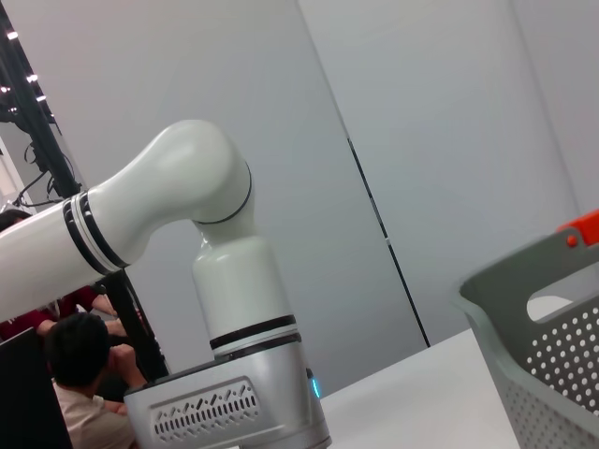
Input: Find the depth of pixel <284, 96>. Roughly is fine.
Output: Around 833 mm.
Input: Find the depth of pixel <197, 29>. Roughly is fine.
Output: Around 809 mm.
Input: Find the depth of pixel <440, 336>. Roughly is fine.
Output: Around 903 mm.
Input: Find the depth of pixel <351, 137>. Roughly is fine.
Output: Around 853 mm.
